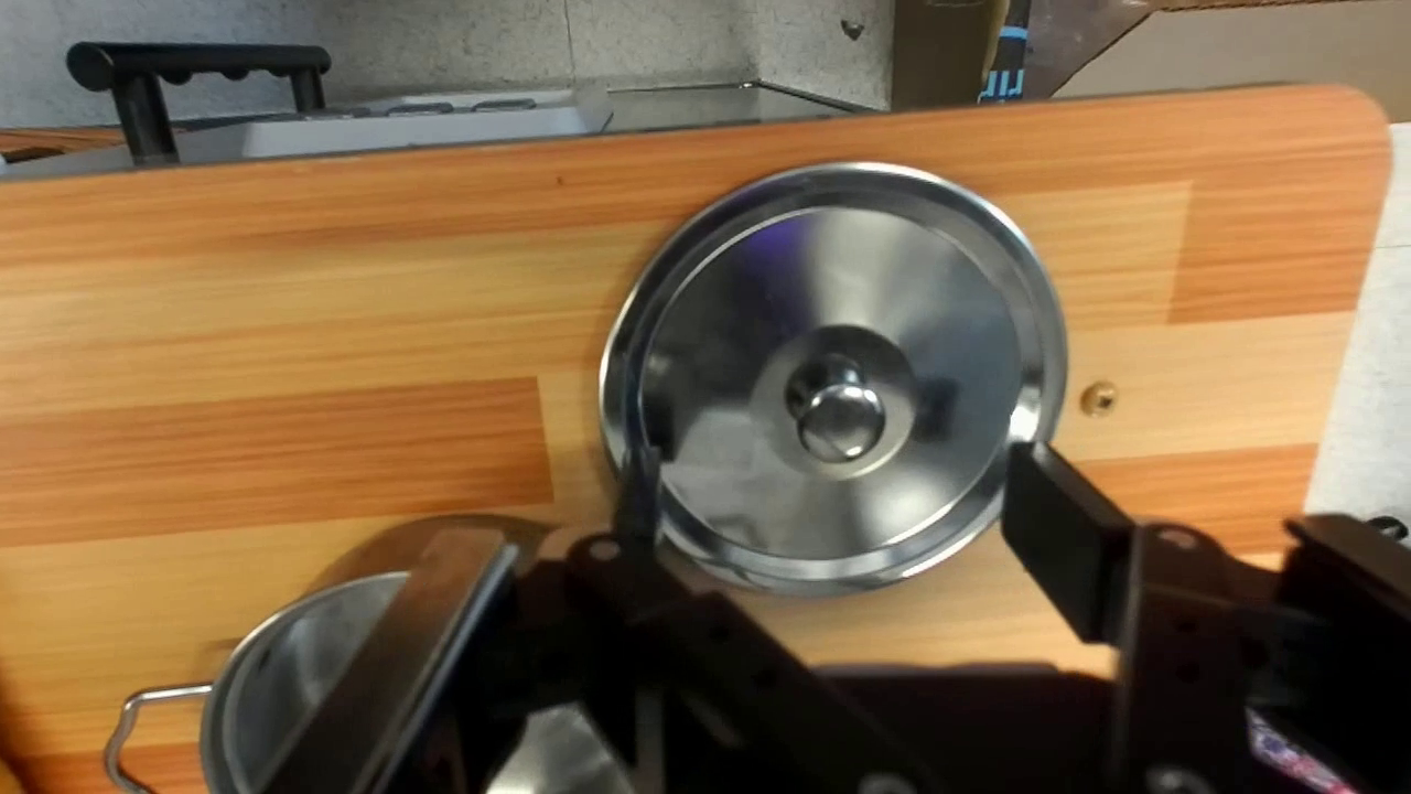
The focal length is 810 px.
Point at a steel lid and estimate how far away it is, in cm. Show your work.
Pixel: (836, 320)
Edges: (599, 378), (1066, 378)
Span in the image = 1066 - 599 = 467 px
True span ≈ 9.6 cm
Depth = focal length * true span / span in the image = 810 * 9.6 / 467 = 16.7 cm
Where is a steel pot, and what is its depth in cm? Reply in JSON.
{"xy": [292, 646], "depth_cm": 16.7}
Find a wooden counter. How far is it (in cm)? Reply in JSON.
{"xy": [276, 310], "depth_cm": 16.1}
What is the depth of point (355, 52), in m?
0.665
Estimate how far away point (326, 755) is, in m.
0.077
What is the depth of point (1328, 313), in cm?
16.7
